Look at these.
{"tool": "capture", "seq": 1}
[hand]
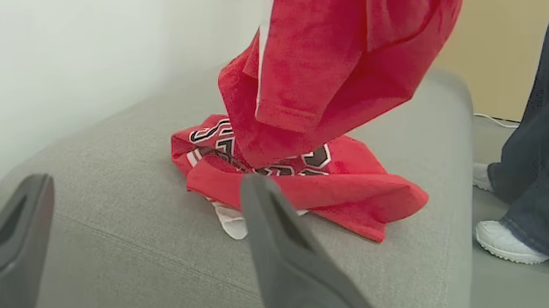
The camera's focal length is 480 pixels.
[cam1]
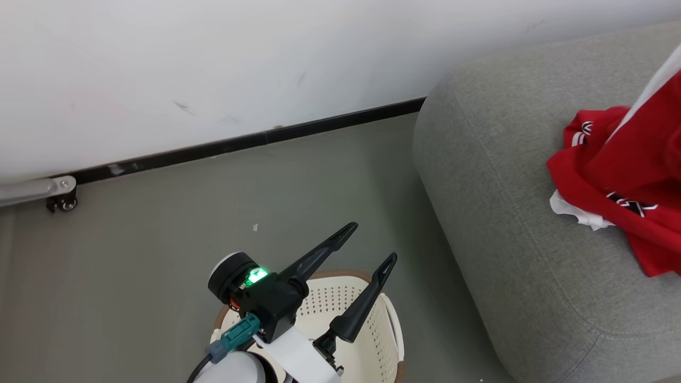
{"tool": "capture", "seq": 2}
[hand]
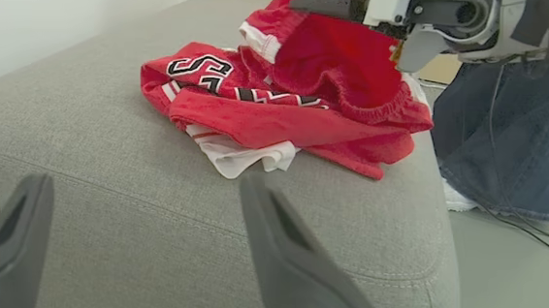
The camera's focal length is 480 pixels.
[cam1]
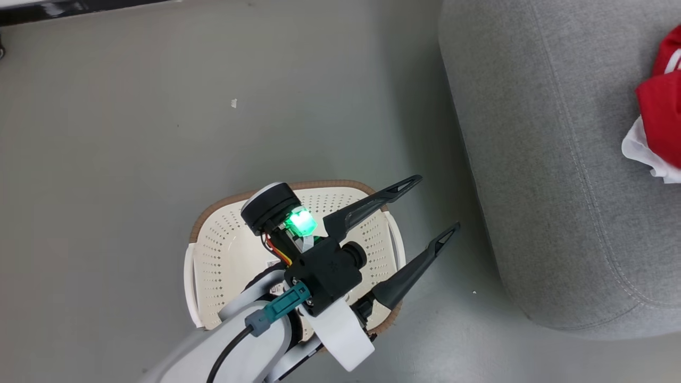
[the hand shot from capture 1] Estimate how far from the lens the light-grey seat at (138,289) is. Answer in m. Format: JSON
{"value_m": 0.472}
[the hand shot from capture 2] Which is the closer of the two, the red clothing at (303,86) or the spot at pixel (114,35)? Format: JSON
{"value": "red clothing at (303,86)"}
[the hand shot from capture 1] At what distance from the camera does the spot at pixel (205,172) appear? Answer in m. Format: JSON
{"value_m": 0.494}
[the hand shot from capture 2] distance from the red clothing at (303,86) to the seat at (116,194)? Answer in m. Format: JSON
{"value_m": 0.195}
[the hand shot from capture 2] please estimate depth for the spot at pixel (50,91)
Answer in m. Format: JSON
{"value_m": 0.486}
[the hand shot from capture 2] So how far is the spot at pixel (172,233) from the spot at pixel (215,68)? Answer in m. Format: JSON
{"value_m": 0.161}
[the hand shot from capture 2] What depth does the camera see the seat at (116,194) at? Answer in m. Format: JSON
{"value_m": 0.399}
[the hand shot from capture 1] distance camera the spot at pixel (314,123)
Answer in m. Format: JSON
{"value_m": 0.350}
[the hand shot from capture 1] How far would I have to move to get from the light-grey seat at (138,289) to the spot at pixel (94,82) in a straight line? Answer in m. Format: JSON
{"value_m": 0.652}
